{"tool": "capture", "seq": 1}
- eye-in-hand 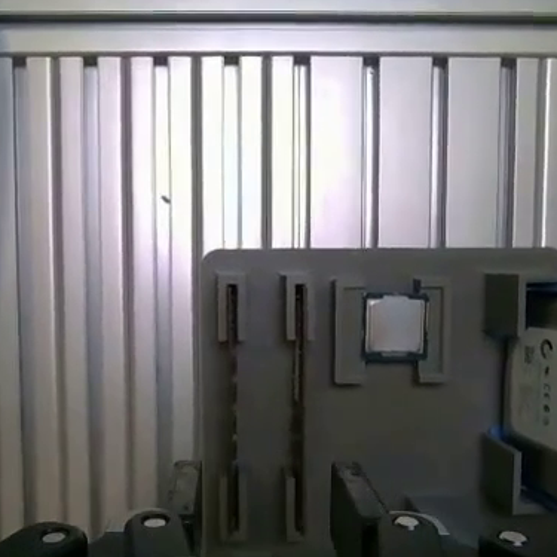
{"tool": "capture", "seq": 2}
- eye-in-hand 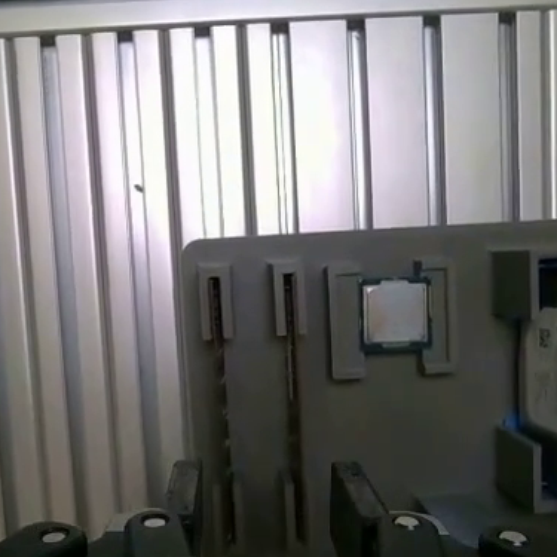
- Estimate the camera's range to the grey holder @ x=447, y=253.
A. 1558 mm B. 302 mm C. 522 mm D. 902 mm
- B. 302 mm
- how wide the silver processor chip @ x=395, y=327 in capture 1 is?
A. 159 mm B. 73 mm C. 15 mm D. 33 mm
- D. 33 mm
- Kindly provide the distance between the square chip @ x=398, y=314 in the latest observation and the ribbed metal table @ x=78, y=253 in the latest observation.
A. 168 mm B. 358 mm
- A. 168 mm
